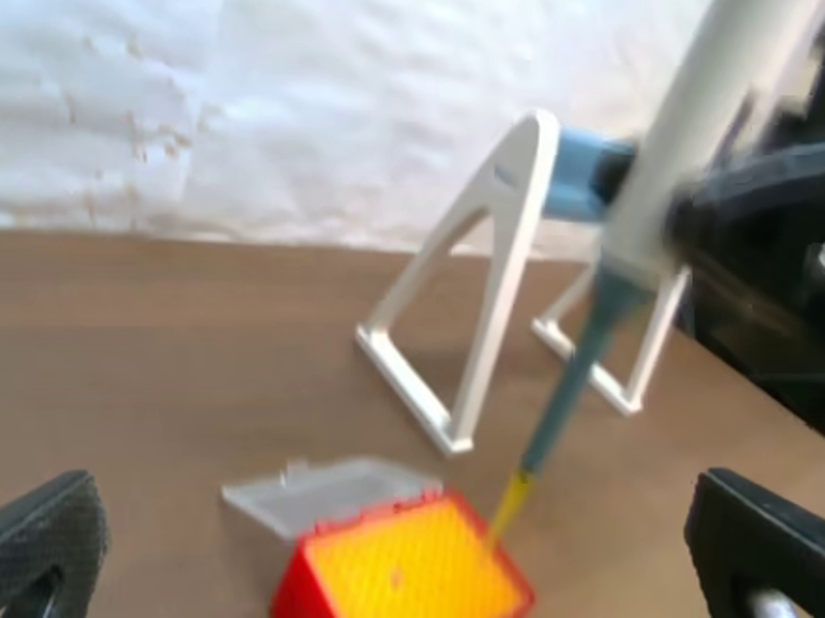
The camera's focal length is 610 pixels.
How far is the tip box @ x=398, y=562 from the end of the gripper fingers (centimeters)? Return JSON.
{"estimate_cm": 26.4}

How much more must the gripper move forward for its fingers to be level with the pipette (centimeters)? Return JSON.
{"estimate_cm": 10.3}

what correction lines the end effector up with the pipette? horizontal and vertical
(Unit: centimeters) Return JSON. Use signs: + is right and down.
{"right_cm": 8.1, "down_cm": -3.2}

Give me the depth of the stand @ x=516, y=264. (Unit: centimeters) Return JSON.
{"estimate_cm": 47.1}

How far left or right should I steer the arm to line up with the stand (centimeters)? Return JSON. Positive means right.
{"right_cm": 8.1}

